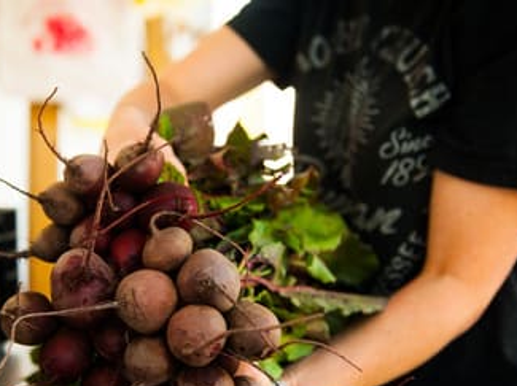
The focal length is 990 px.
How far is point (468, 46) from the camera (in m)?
0.99
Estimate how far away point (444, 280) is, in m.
0.99
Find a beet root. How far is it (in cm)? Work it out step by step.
Pixel: (81, 286)
Edge pixels: (80, 248), (83, 328)
Apparent size = sqrt((83 - 80)^2 + (328 - 248)^2) = 80 px
True size: about 6.5 cm
Distance = focal length * true size / apparent size = 990 * 6.5 / 80 = 80.4 cm
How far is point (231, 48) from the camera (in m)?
1.20
